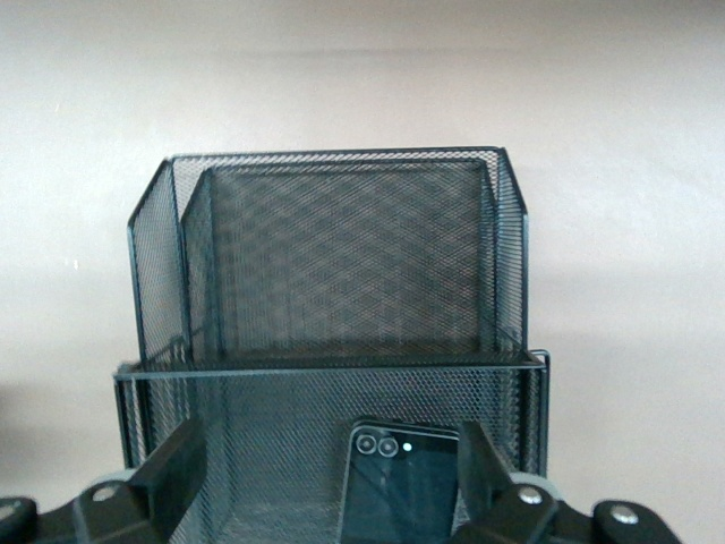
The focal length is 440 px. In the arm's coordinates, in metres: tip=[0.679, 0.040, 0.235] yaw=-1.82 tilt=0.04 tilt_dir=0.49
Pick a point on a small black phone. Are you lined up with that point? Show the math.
Small black phone: pixel (399, 486)
Spot straight below the gripper: (349, 366)
Gap right in the image ~ 0.028 m
Gap up in the image ~ -0.080 m
Image right, in the arm's axes = (cos(yaw), sin(yaw)) = (cos(-1.82), sin(-1.82)) = (-0.247, -0.969)
Image up, in the arm's axes = (-sin(yaw), cos(yaw)) = (0.969, -0.247)
Move = gap right * image right + gap up * image up = 0.028 * (-0.247, -0.969) + (-0.080) * (0.969, -0.247) = (-0.084, -0.007) m
Goal = tip + move = (0.679, 0.040) + (-0.084, -0.007) = (0.595, 0.033) m
Distance to move = sqrt((-0.084)**2 + (-0.007)**2) = 0.084 m
Lined up (within 0.02 m)? 0.084 >= 0.02, so no
